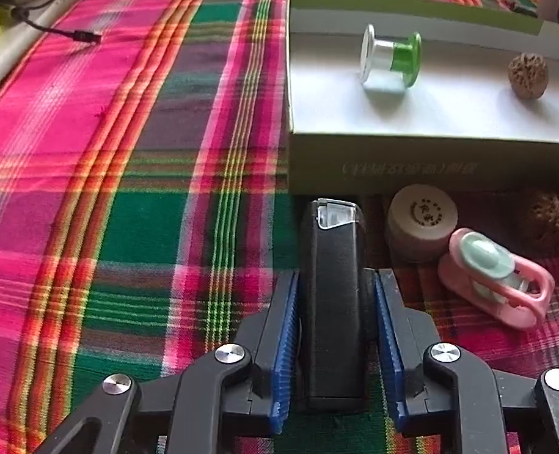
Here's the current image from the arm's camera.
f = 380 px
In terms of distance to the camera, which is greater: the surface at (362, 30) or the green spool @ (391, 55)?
The surface at (362, 30).
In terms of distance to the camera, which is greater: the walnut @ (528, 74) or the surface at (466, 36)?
The surface at (466, 36).
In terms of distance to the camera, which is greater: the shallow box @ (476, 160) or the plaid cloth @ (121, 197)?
The plaid cloth.
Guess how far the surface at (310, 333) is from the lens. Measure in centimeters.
~10.0 cm.
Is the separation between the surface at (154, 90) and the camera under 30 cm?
Yes.
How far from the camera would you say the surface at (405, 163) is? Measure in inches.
~5.6 in.
